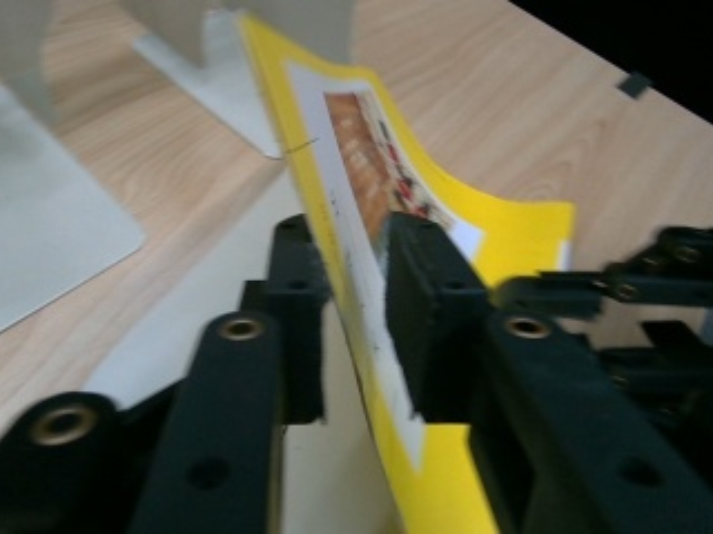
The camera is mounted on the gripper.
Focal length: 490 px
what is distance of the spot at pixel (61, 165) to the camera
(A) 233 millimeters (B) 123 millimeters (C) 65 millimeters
A
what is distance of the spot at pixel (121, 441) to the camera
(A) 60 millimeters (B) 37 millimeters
A
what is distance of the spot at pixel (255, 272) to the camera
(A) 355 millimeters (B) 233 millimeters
B
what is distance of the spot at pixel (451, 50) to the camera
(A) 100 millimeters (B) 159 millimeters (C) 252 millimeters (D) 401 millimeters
D
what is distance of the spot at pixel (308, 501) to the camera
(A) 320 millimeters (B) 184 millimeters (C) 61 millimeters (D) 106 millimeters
B
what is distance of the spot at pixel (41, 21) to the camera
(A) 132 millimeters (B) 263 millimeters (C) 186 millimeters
C
